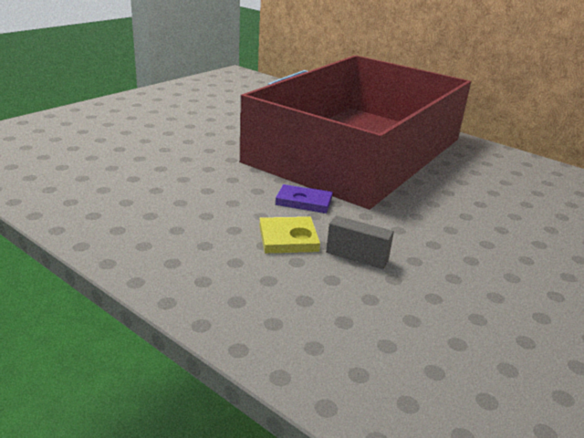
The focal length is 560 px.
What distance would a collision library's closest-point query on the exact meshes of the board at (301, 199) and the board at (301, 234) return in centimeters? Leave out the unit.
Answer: 3.4
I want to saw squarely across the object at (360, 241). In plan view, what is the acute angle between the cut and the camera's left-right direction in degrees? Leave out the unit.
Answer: 68
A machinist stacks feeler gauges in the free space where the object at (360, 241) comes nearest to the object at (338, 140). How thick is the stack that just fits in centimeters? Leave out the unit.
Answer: 10.3
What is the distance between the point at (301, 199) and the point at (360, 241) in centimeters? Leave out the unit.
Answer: 14.4
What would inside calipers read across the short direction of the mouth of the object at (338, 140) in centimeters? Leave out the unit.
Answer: 21.0
